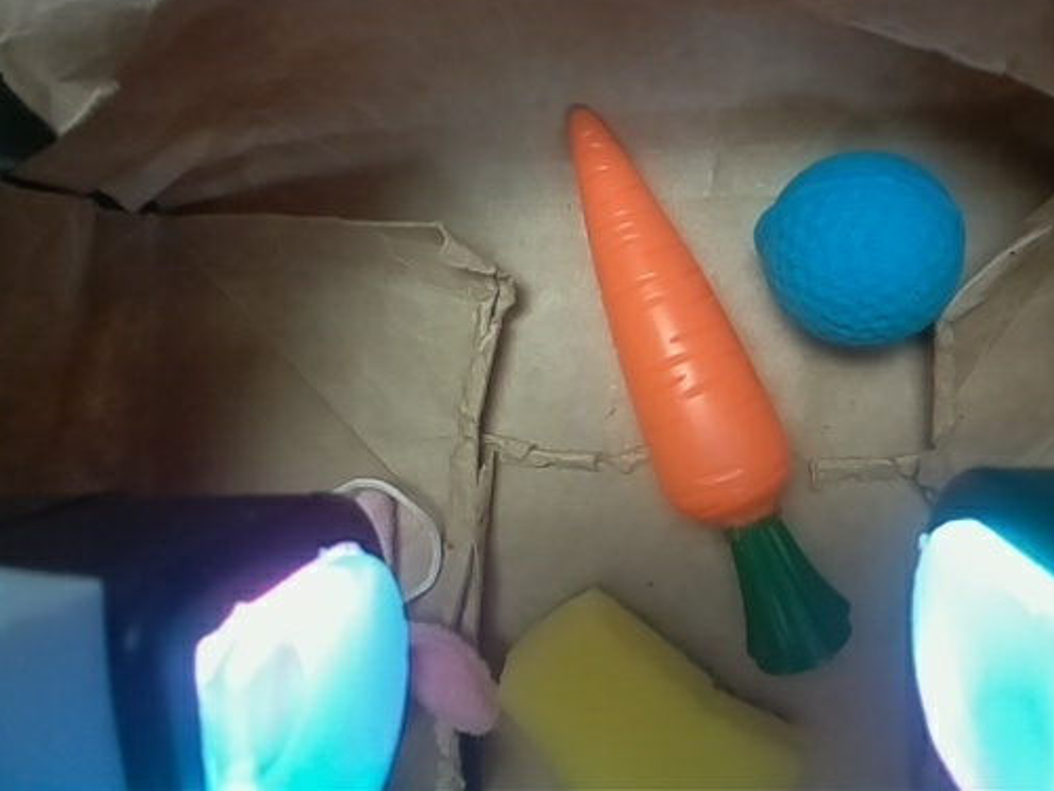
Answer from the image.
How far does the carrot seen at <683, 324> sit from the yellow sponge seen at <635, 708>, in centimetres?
7.6 centimetres
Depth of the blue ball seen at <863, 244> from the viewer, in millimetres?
134 millimetres
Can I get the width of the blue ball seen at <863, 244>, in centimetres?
4.0 centimetres
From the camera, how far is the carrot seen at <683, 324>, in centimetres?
14.5 centimetres
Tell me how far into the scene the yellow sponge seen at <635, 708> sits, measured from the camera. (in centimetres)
13.1 centimetres
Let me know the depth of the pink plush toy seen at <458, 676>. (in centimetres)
13.6 centimetres
